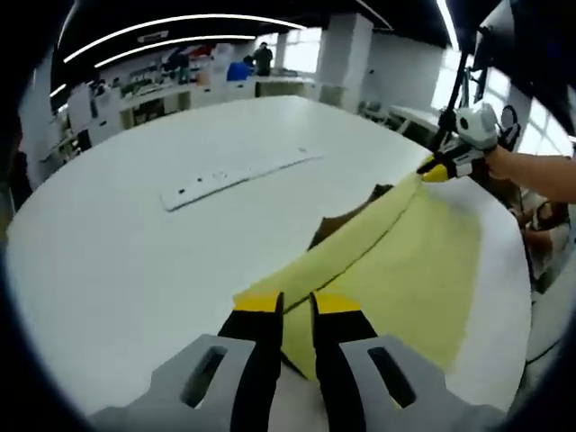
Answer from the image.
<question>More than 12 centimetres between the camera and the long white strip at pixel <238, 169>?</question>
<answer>yes</answer>
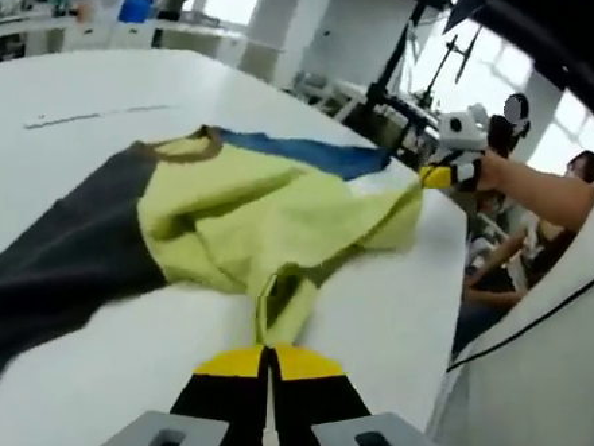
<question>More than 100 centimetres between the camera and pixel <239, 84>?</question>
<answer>no</answer>
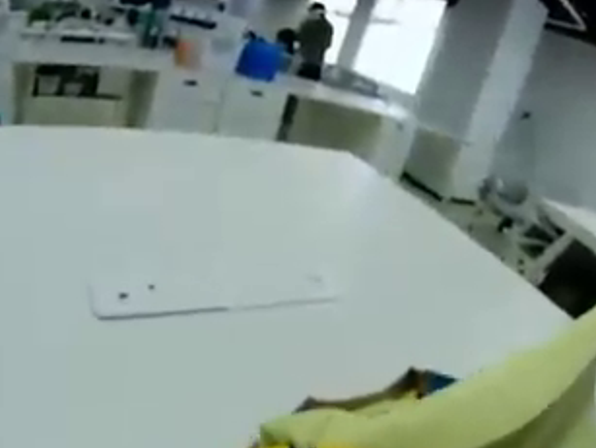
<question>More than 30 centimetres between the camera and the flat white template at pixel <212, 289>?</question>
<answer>yes</answer>
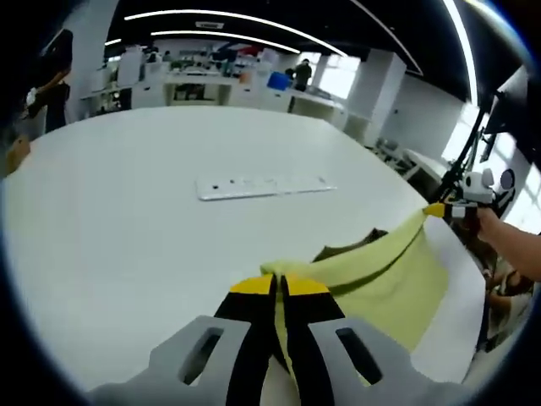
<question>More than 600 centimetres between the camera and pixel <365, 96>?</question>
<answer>no</answer>
